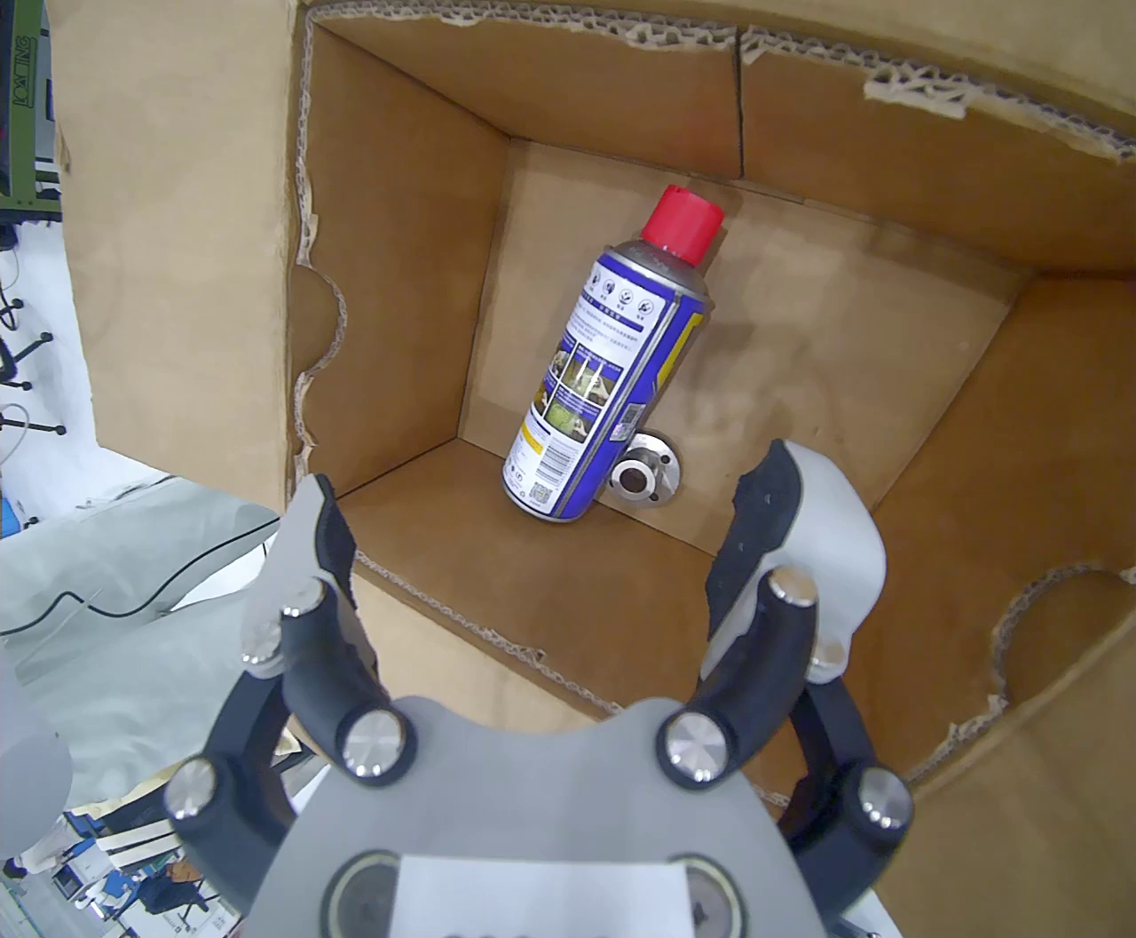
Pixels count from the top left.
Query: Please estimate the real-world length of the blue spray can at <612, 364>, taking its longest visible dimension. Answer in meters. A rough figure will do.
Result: 0.20 m
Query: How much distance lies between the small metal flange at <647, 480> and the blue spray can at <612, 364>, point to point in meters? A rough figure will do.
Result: 0.10 m
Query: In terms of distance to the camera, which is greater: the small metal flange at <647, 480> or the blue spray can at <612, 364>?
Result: the small metal flange
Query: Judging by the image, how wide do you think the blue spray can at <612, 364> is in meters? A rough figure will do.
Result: 0.07 m
